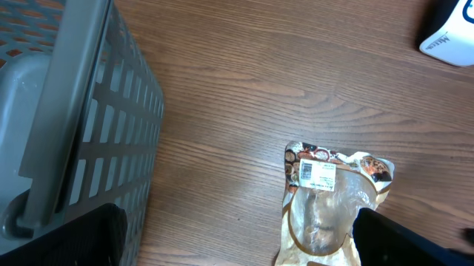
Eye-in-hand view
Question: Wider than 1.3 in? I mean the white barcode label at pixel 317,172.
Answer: yep

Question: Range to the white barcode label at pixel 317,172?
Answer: Maybe 33.8 cm.

